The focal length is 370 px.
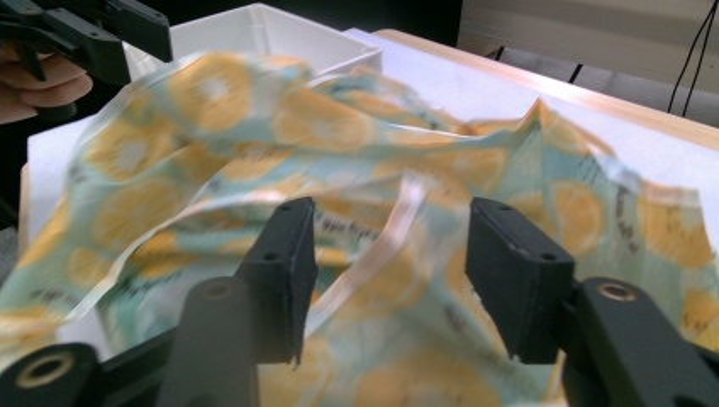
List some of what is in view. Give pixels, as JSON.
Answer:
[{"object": "cream handle strap", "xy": [373, 255]}]

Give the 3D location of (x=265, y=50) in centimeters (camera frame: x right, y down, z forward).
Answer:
(-13.8, -22.6, 54.3)

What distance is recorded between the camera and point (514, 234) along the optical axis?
0.076 m

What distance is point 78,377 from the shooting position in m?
0.051

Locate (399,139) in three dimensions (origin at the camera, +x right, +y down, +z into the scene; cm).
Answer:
(1.9, -2.9, 17.0)

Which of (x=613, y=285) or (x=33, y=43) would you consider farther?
(x=33, y=43)

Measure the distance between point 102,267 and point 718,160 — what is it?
0.439 m

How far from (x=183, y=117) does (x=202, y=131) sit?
12 mm

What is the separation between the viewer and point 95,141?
0.624ft

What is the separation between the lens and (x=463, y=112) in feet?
1.285

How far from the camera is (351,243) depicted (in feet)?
0.524

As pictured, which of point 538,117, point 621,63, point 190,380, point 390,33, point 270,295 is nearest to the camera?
point 190,380

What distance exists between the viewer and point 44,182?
38.6 centimetres

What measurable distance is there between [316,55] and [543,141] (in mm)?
347

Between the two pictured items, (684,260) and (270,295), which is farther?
(684,260)

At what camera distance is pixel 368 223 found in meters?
0.163

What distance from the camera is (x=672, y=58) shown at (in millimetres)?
1143

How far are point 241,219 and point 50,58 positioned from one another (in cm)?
16.8
